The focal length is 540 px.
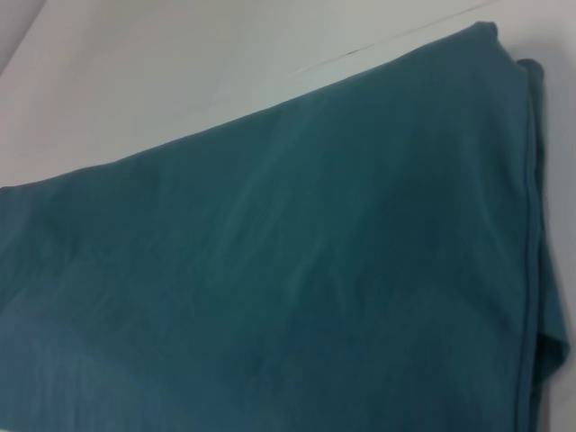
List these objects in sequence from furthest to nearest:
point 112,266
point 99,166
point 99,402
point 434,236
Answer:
point 99,166
point 112,266
point 99,402
point 434,236

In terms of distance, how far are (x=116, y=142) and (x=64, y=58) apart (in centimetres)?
33.2

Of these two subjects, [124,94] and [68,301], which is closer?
[68,301]

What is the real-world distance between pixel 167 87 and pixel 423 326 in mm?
385

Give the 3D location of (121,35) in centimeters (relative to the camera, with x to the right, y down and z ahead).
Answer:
(-21.5, -23.0, 69.2)

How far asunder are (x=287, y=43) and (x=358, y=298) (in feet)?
0.845

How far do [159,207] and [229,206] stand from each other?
78 mm

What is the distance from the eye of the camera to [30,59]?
0.888 metres

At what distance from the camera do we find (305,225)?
316 mm

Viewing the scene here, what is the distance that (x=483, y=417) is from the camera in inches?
8.18

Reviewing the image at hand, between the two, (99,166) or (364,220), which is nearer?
(364,220)

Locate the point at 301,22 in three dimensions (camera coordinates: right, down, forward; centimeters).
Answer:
(0.7, -16.1, 45.1)

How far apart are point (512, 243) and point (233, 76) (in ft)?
1.004

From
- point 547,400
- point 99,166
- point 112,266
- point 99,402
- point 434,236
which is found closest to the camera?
point 547,400

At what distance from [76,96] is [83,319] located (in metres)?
0.367

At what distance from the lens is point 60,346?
39.7cm

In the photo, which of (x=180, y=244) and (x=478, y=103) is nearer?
(x=478, y=103)

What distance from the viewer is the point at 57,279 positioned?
450mm

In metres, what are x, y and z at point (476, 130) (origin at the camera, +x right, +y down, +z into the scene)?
(0.091, -0.043, 0.273)

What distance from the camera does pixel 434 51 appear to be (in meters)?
0.314

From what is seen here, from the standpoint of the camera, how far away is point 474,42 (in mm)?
300

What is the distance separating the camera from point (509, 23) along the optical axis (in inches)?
12.39

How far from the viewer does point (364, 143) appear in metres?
0.317
